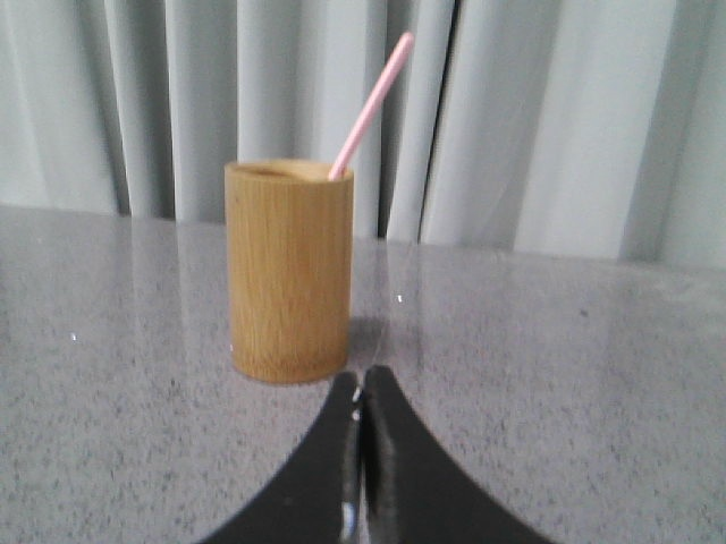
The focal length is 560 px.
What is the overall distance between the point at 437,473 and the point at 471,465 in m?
0.229

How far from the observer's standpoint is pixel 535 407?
13.42 inches

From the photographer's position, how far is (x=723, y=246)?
657 millimetres

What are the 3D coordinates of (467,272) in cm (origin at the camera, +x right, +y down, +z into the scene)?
(11.5, 1.5, 58.8)

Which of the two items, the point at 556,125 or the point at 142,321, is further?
the point at 556,125

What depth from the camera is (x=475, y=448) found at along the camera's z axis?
29.9 cm

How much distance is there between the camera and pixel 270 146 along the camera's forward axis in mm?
707

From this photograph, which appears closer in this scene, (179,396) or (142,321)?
(179,396)

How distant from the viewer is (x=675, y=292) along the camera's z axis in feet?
1.832

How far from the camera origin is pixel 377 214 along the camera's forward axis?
709mm

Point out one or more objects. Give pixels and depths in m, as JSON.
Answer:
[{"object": "holder", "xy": [289, 273], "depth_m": 0.327}]

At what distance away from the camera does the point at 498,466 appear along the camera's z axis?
0.937 feet

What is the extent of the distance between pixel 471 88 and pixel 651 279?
28.5 cm

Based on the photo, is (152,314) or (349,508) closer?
(349,508)

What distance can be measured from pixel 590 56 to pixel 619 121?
80 millimetres

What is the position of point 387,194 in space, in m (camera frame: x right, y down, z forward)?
(0.036, -0.082, 0.709)

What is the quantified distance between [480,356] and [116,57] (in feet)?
1.882

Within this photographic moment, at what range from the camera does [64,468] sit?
26.9 cm
